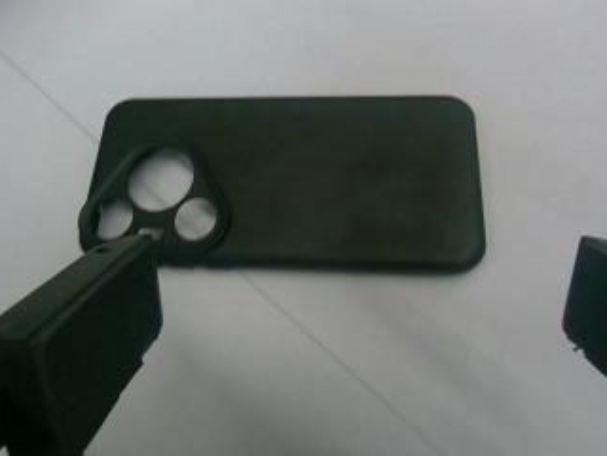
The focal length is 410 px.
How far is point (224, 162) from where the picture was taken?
0.18 meters

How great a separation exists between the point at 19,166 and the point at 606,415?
0.26 meters

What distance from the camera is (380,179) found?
0.17 meters

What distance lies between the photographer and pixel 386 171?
0.17m

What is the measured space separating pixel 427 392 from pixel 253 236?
0.09 meters

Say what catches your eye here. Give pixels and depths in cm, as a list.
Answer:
- black phone case (300, 179): 17.1 cm

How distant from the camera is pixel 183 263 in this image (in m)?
0.17

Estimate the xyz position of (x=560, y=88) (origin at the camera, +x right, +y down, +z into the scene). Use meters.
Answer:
(0.116, -0.063, 0.179)

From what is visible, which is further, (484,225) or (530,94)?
(530,94)

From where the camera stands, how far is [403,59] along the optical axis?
0.19m

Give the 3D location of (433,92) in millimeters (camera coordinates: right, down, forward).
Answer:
(60, -62, 186)

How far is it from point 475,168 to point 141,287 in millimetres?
135

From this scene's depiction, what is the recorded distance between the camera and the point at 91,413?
0.07 meters

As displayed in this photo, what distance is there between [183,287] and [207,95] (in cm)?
9.2

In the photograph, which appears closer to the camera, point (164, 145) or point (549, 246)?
point (549, 246)

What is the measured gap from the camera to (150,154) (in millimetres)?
183

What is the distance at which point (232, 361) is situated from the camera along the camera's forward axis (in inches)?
6.32

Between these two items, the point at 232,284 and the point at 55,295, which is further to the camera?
the point at 232,284
